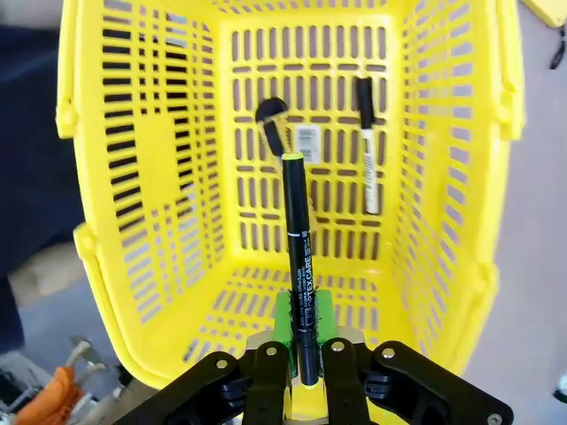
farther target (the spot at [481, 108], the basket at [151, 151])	basket at [151, 151]
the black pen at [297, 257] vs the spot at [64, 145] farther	spot at [64, 145]
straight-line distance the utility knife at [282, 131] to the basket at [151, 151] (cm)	13.5
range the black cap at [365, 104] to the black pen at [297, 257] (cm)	21.7
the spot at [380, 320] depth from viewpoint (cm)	28.0
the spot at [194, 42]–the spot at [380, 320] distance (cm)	31.7
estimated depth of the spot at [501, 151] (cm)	12.4
